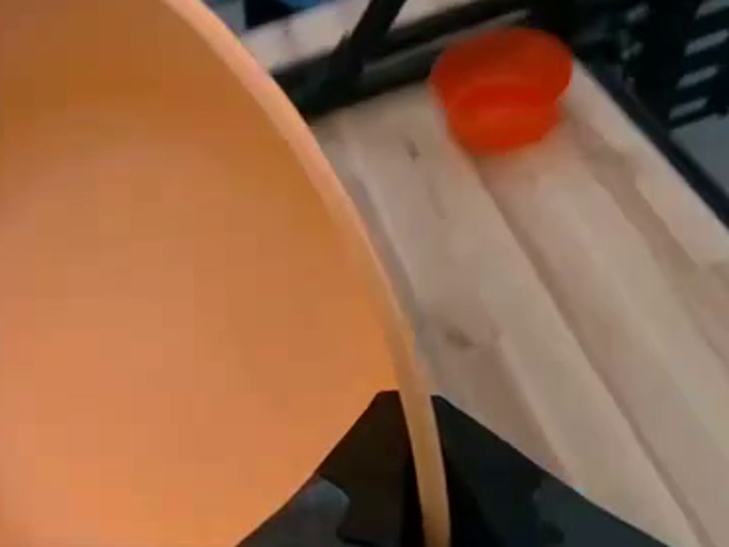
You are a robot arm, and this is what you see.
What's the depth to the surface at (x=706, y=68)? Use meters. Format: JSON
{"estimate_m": 0.72}
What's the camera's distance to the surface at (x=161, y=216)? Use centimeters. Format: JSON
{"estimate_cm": 13}
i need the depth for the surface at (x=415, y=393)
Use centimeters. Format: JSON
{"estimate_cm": 8}
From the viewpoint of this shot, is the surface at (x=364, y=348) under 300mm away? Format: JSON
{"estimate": true}
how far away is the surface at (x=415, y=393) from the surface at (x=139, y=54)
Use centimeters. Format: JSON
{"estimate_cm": 8}
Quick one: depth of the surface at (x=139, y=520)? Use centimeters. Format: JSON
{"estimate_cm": 15}
